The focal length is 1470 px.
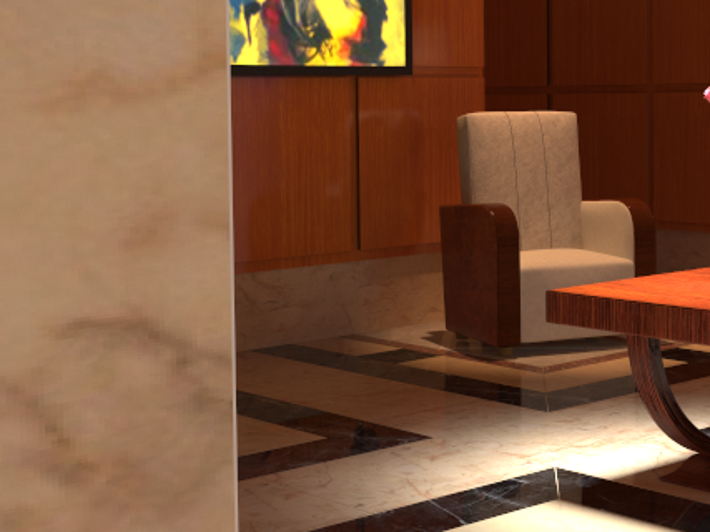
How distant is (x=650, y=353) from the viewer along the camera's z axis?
12.2 feet

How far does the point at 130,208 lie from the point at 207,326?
0.03 meters

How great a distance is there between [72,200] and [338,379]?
521 cm

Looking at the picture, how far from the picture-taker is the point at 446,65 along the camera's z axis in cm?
667

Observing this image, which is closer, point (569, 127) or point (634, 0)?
point (569, 127)

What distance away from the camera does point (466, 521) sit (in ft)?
11.9

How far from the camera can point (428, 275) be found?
675cm

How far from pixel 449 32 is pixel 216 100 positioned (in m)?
6.48

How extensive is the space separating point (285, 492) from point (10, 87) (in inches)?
147

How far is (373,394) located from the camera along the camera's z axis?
5179 mm

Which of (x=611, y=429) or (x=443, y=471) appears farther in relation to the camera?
(x=611, y=429)

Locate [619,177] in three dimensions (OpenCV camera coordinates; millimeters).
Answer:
(1587, -533, 8755)

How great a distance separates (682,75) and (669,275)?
14.9ft

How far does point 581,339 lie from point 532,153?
818 millimetres

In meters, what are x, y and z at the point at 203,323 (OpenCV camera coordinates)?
(-0.03, 0.01, 0.29)

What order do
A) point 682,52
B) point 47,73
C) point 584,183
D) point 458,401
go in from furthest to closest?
point 584,183 → point 682,52 → point 458,401 → point 47,73

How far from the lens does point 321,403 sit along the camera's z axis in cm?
506

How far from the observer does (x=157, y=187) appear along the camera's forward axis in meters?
0.28

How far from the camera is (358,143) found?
21.1ft

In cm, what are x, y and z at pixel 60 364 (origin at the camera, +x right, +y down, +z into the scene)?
(-5, 2, 27)

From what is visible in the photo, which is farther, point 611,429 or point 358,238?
point 358,238

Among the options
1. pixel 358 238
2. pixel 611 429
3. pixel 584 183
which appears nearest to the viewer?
pixel 611 429

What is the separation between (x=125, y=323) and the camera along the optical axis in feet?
0.91
